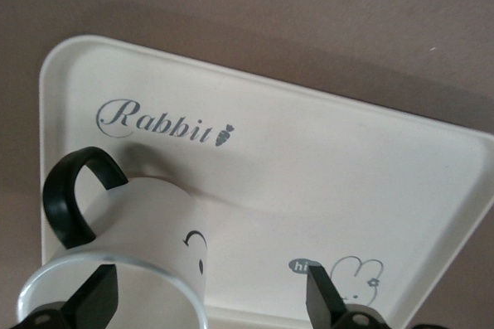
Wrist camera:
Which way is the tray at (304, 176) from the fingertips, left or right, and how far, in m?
For the tray at (304, 176): 0.060 meters to the right.
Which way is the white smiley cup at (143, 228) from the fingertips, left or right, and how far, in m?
For the white smiley cup at (143, 228): 0.035 meters to the left.
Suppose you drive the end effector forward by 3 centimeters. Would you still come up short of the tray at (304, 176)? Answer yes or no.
yes
